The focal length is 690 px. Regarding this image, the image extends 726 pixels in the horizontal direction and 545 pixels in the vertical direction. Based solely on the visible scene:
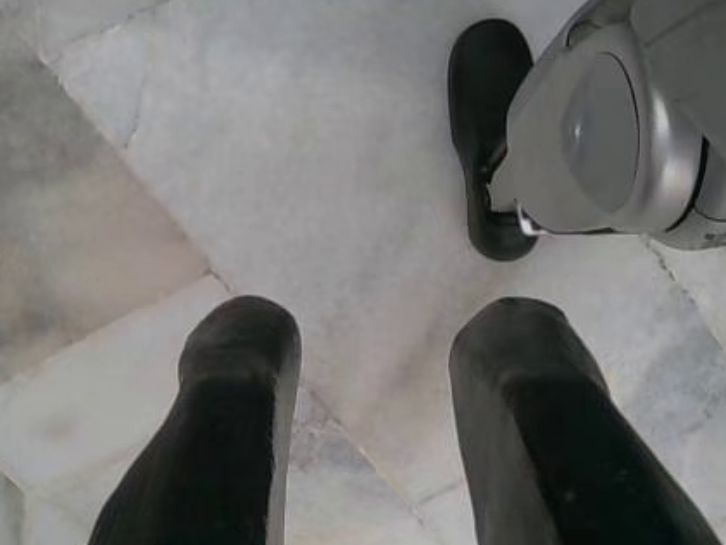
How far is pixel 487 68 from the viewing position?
1.782ft

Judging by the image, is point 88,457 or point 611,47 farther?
point 88,457

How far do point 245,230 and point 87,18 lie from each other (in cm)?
20.8

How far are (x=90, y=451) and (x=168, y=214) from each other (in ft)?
0.770

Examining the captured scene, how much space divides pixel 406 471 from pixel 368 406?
0.235 ft

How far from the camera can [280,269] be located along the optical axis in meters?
0.587

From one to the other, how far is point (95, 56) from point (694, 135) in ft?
1.562

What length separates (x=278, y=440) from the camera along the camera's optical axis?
0.084 m

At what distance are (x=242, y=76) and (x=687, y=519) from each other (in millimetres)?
535

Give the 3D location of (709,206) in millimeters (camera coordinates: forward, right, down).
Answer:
(222, 108, -20)

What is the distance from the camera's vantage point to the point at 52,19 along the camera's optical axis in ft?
1.771

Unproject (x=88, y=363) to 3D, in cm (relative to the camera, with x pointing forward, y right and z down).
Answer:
(59.8, -24.6, 8.1)

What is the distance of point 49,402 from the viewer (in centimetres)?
60.7

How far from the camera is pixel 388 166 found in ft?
1.868

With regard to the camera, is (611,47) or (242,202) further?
(242,202)

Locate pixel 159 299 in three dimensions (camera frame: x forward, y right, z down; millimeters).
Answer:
(588, -177, 24)

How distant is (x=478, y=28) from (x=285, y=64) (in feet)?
0.498

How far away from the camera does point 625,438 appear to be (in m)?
0.072

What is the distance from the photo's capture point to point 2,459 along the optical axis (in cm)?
62.1

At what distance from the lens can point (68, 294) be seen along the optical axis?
1.925 feet
